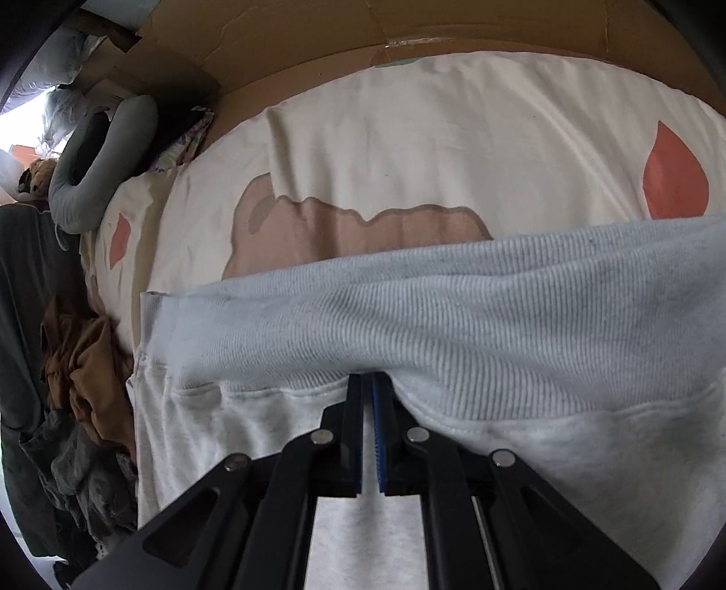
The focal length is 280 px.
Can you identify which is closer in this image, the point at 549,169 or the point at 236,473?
the point at 236,473

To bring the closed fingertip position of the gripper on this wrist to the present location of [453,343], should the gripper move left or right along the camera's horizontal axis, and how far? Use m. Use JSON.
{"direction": "right", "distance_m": 0.030}

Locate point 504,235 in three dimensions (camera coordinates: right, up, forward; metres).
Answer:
(0.063, 0.032, 0.110)

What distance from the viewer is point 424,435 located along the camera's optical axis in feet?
0.246

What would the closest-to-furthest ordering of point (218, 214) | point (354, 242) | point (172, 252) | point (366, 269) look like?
point (366, 269) < point (354, 242) < point (218, 214) < point (172, 252)

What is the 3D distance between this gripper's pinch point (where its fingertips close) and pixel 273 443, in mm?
63

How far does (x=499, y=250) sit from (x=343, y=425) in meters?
0.083

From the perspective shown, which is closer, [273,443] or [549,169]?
[549,169]

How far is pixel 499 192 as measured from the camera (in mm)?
113

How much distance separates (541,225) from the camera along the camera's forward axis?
0.103 m

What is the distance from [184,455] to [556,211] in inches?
11.65

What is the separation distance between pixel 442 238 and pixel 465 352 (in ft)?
0.189

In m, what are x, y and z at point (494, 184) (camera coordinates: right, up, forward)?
(0.063, 0.060, 0.114)

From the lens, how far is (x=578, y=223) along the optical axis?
9.4cm

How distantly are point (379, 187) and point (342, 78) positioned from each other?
135mm

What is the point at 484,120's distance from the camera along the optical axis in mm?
118

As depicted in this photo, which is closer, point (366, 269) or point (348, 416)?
point (348, 416)

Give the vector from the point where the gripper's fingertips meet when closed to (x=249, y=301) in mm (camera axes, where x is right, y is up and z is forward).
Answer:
(-64, 41, 14)

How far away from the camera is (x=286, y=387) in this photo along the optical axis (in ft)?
0.419

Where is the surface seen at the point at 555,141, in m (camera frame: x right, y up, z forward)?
(0.099, 0.087, 0.099)

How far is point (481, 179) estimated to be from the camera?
0.117 m

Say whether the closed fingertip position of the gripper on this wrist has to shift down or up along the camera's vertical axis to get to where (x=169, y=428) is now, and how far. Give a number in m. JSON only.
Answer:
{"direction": "down", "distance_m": 0.066}

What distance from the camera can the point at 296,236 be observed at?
160 mm

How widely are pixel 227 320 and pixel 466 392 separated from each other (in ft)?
0.398

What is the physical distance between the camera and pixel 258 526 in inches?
1.69

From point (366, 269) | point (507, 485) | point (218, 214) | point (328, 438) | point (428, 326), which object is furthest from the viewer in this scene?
point (218, 214)

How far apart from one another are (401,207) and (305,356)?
0.086 meters
